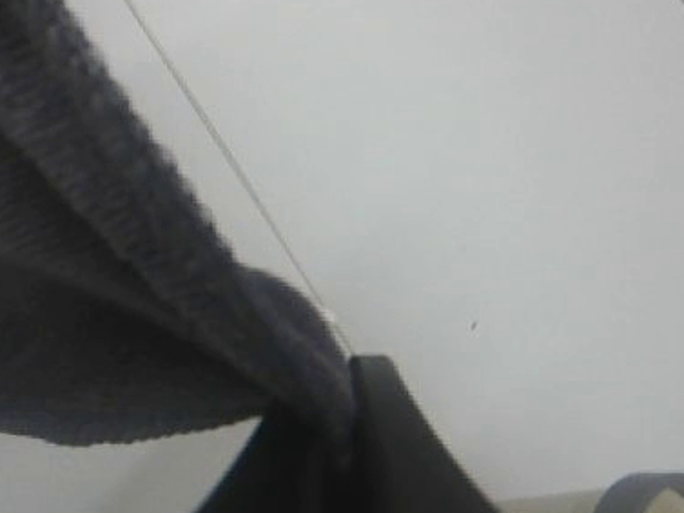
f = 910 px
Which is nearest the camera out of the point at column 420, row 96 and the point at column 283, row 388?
point at column 283, row 388

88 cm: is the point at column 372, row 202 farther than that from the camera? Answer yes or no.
no

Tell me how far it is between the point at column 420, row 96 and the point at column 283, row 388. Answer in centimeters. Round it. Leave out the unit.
51

